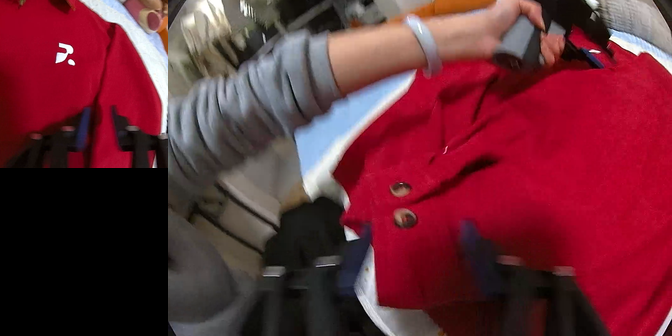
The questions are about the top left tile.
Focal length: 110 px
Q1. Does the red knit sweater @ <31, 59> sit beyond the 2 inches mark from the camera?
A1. Yes.

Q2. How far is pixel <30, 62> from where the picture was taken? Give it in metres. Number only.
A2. 0.101

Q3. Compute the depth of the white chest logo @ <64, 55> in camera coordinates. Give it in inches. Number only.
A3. 5.1

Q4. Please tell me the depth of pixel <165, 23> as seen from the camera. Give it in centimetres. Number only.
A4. 62.7

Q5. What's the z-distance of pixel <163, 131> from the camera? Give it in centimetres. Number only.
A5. 28.7

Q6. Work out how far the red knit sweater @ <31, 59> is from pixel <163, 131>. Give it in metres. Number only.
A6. 0.447

